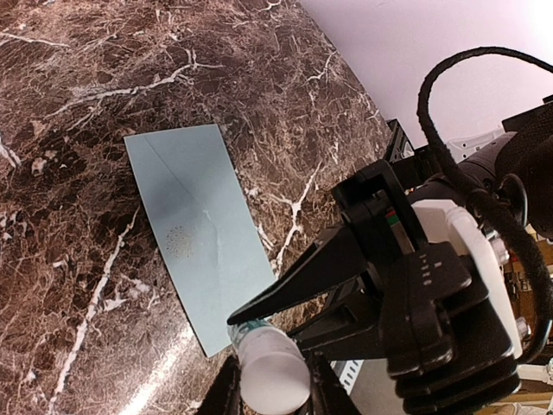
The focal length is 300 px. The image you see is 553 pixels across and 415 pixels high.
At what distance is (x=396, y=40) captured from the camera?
0.563 m

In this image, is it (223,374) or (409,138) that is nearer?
(223,374)

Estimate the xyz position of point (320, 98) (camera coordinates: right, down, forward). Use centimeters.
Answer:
(8.7, -18.7, 47.9)

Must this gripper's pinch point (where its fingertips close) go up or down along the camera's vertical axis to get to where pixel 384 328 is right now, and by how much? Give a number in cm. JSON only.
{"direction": "up", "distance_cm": 3.0}

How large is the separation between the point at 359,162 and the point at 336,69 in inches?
8.24

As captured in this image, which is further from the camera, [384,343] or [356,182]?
[356,182]

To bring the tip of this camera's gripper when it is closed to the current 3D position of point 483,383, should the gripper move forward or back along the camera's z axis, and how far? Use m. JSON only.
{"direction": "back", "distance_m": 0.055}

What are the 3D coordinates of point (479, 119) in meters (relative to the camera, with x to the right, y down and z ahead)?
(0.539, -0.227, 0.603)

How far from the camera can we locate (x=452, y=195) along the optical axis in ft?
0.401

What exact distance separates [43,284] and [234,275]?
17.9cm

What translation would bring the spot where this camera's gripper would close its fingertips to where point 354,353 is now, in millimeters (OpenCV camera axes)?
(37, 12, 30)

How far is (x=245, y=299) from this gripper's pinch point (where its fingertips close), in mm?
204

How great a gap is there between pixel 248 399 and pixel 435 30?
0.726 m

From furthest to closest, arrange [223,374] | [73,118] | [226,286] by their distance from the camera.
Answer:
1. [226,286]
2. [73,118]
3. [223,374]

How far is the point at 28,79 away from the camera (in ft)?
0.628

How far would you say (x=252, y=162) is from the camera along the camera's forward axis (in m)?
0.345

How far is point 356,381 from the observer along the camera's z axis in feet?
1.219

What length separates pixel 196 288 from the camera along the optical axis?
26.0 cm

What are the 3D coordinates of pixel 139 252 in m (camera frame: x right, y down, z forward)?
(-0.111, 0.038, 0.237)

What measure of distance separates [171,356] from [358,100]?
56.7 centimetres

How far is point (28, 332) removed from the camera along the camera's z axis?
6.24 inches

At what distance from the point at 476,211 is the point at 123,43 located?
1.128 feet

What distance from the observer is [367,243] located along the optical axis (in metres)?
0.119

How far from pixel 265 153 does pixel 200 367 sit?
253mm

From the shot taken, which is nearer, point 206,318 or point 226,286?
point 206,318

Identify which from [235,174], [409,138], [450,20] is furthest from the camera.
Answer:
[409,138]

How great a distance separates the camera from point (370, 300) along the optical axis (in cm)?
15.1
